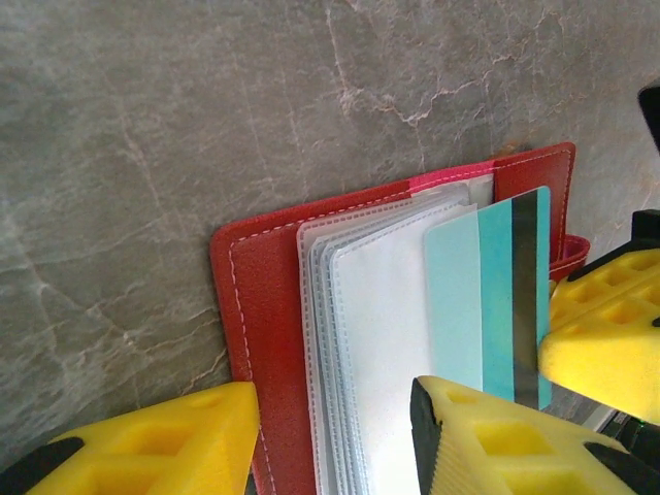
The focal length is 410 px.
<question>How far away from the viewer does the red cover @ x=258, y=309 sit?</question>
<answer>8.7 centimeters</answer>
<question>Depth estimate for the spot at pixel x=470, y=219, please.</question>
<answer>11.4 centimeters</answer>
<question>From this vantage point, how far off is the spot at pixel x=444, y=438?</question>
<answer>6.8 centimeters</answer>
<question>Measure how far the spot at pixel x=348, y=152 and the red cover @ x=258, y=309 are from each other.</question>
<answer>4.5 centimeters</answer>
